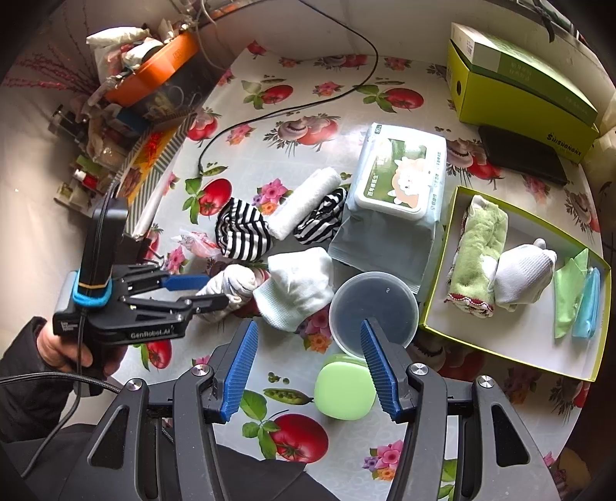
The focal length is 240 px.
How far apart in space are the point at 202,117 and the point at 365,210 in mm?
401

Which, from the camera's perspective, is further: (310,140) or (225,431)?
(310,140)

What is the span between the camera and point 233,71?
0.370m

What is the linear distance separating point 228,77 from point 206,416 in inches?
21.99

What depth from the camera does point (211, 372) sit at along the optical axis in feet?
0.247

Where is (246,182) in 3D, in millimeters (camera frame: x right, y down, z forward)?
(-91, -119, 333)

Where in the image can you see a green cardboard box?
[519,93]

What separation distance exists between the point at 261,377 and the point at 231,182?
28.1 cm

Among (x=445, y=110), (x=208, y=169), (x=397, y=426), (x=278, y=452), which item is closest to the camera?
(x=397, y=426)

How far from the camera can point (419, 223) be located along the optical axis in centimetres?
18.1

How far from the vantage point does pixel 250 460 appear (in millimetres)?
211

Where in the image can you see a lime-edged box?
(442, 270)

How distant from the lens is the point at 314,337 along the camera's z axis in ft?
0.791

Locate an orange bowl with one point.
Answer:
(154, 73)

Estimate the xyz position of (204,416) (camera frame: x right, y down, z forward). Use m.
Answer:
(-0.034, 0.051, 0.061)

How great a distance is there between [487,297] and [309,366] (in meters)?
0.191

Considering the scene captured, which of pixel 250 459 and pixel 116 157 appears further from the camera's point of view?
pixel 116 157

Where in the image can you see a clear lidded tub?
[373,308]

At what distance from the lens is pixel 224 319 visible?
10.97 inches

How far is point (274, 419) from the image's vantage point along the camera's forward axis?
0.224m

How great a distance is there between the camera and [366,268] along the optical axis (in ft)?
0.718

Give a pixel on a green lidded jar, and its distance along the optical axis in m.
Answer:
(344,387), 0.162 m
